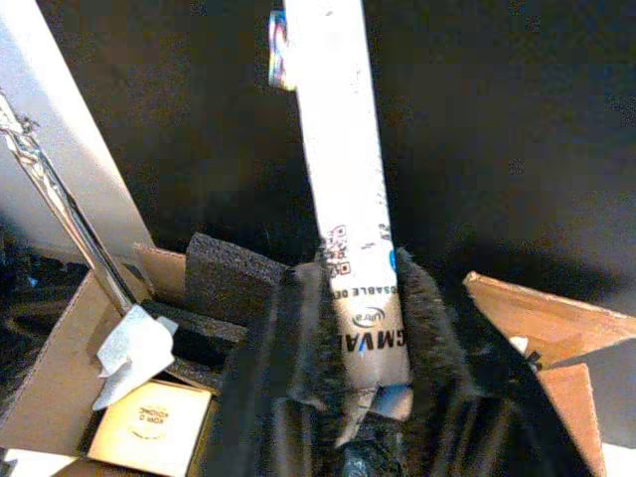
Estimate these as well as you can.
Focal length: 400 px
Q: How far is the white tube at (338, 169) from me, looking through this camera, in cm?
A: Around 9.4cm.
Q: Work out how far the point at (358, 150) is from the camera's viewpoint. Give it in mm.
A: Around 94mm.
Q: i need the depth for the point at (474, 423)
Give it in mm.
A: Around 63mm.
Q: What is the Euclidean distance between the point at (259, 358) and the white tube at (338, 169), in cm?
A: Around 4.7cm.
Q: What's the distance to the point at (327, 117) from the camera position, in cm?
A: Around 9.4cm.
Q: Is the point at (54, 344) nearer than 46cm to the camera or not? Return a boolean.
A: True
